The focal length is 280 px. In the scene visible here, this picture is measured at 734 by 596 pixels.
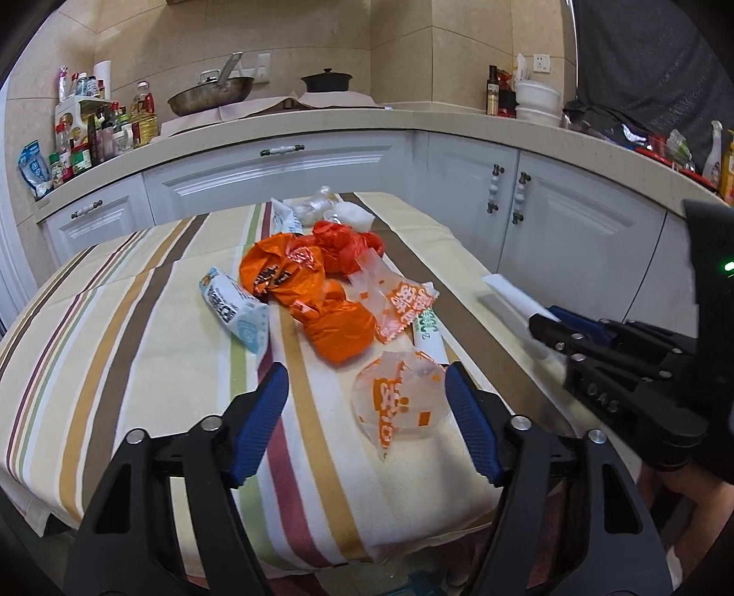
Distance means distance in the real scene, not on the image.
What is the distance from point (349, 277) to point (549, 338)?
16.0cm

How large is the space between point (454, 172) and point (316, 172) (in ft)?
1.253

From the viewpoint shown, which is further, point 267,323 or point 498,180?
point 498,180

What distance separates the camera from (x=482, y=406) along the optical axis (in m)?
0.079

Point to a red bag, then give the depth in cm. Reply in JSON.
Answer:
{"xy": [344, 248], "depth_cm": 24.6}

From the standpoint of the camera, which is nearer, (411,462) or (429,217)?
(411,462)

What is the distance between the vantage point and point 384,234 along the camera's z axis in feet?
1.151

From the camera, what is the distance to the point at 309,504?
0.105 metres

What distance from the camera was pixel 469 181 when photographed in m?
0.653

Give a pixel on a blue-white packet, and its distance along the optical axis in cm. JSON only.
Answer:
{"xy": [234, 307], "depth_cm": 18.9}

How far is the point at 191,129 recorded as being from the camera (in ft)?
1.741

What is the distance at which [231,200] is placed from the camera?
2.178ft

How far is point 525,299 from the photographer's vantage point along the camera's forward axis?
0.197 m

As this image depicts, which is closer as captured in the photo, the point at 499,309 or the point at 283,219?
the point at 499,309

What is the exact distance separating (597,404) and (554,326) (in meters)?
0.075

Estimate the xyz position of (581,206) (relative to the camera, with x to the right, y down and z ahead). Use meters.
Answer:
(0.397, -0.168, 0.397)

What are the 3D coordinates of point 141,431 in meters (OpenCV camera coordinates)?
(-0.072, 0.043, 0.060)

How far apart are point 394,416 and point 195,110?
98.8 cm

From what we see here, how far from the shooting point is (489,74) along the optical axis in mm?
721

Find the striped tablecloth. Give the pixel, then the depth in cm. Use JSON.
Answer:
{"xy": [138, 321], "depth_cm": 20.9}
